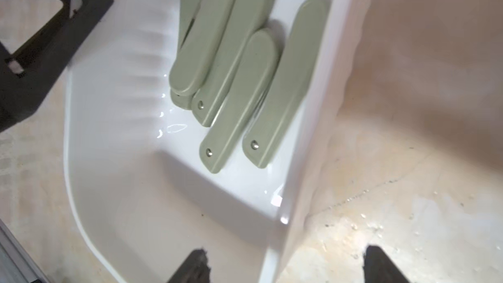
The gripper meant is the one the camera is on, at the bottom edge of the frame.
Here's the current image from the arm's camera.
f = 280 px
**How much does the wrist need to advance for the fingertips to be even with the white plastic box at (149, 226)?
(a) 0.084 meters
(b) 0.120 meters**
(a) 0.084 meters

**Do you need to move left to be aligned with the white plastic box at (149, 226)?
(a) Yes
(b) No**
(a) Yes

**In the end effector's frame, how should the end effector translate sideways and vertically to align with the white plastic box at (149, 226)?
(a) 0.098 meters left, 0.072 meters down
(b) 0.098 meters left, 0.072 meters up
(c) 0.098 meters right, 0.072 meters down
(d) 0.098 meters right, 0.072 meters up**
(a) 0.098 meters left, 0.072 meters down

